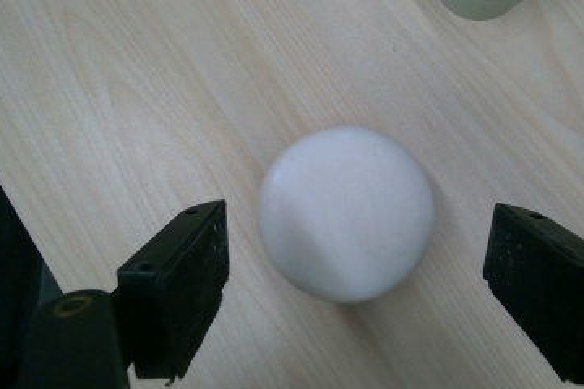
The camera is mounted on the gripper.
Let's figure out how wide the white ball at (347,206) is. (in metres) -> Maybe 0.062 metres.
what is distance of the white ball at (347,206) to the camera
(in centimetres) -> Around 12.4 centimetres.
